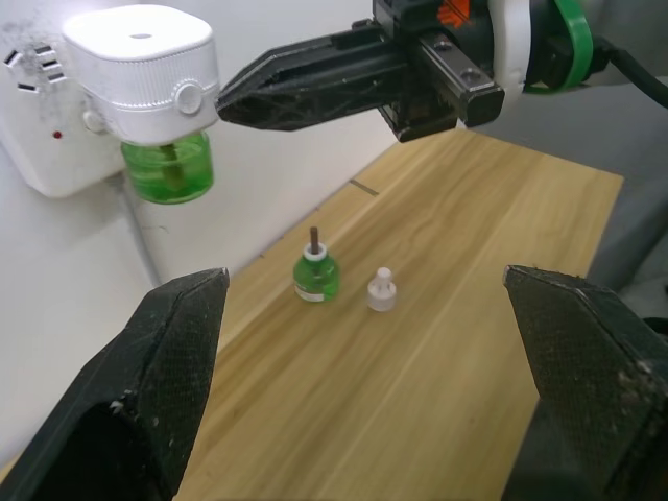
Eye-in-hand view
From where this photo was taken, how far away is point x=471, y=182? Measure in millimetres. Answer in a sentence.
Point x=471, y=182 is at a depth of 544 mm.
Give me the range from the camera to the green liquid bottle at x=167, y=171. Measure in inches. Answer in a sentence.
The green liquid bottle at x=167, y=171 appears at a camera distance of 7.9 in.
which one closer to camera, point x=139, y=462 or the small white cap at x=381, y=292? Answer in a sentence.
In the depth comparison of point x=139, y=462 and the small white cap at x=381, y=292, the closer one is point x=139, y=462.
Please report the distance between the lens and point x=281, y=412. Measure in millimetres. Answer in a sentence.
In camera coordinates, point x=281, y=412 has a depth of 318 mm.
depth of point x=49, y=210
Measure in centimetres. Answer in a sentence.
From where the picture was taken, point x=49, y=210 is about 23.7 cm away.
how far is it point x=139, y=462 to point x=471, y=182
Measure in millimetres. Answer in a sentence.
The actual distance between point x=139, y=462 and point x=471, y=182 is close to 536 mm.
